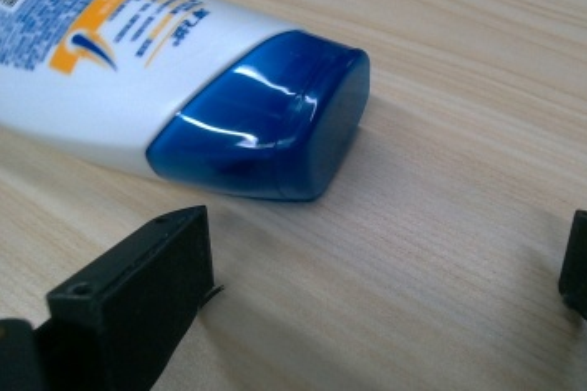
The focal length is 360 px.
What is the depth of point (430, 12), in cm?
14.8
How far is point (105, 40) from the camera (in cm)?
8.8
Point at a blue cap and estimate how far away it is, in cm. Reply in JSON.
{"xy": [256, 139], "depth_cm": 8.2}
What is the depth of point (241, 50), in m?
0.085
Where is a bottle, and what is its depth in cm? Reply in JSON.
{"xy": [183, 88], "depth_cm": 8.4}
